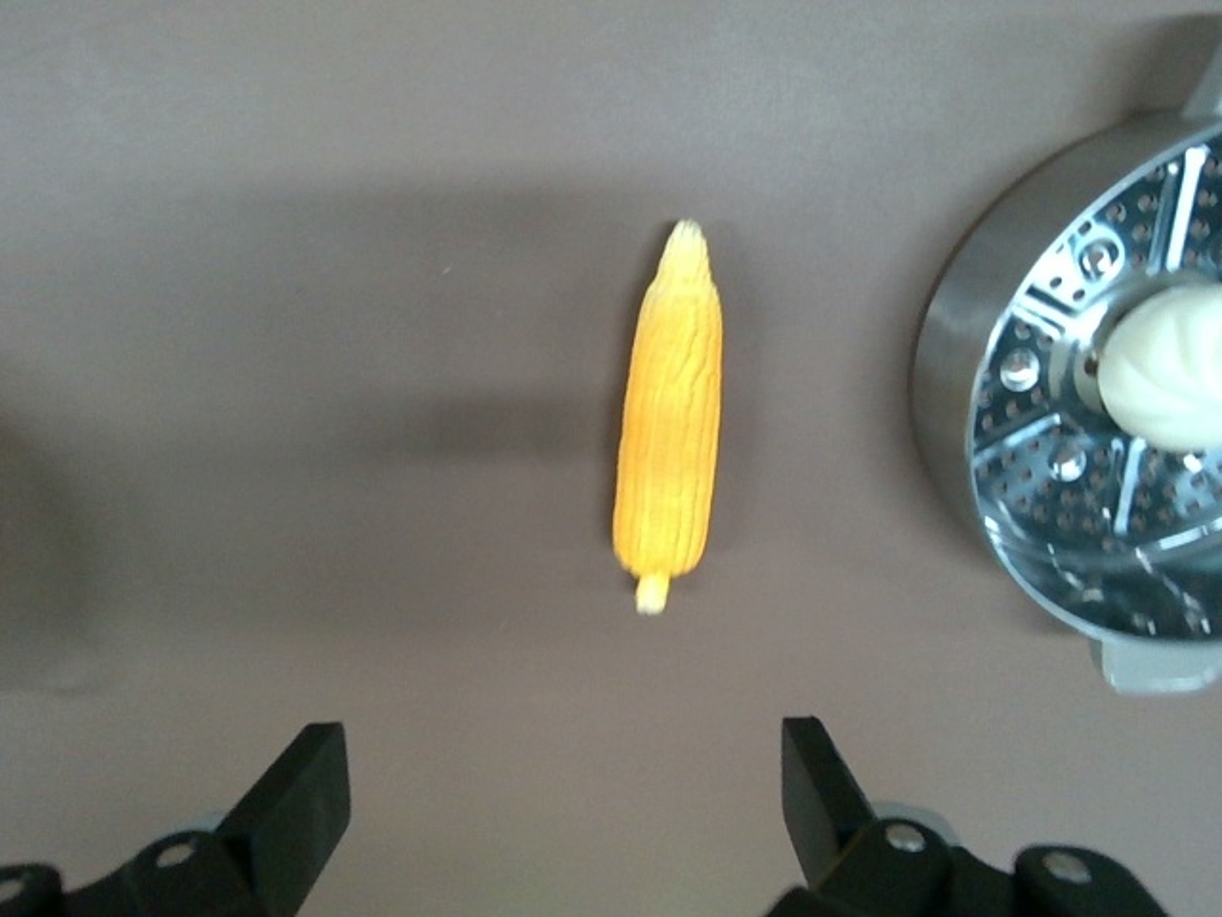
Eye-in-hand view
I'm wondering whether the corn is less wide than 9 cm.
yes
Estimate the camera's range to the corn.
Relative to the camera, the corn sits at a depth of 35.2 cm.
